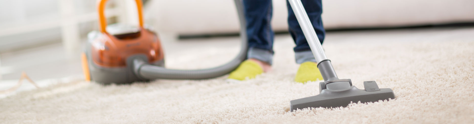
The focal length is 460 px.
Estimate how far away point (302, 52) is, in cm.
167.2
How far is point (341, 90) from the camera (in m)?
1.172
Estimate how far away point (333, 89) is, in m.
1.183
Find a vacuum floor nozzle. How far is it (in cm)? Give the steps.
Location: (343, 96)
Edges: (290, 103), (392, 90)
Span in pixels = √((392 − 290)² + (103 − 90)²) = 103 px
Real span ≈ 26.5 cm
Depth = focal length × real span ÷ span in pixels = 460 × 26.5 ÷ 103 = 118.3 cm
